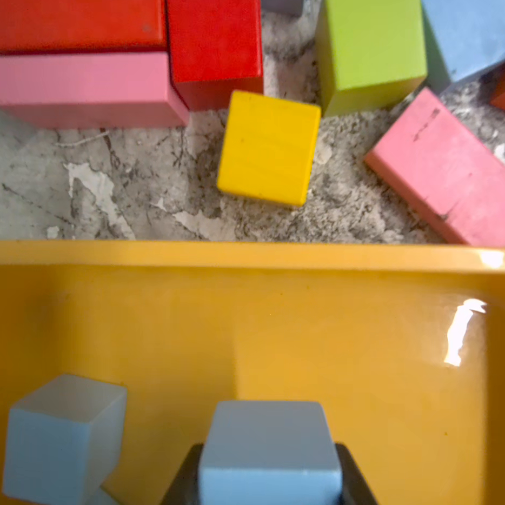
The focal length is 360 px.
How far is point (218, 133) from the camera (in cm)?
14.3
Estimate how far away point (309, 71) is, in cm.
14.0
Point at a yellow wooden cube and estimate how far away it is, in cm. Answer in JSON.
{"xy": [272, 126], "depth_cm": 11.4}
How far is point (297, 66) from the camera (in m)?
0.140
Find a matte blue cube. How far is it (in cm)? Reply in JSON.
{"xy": [268, 464], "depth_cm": 7.4}
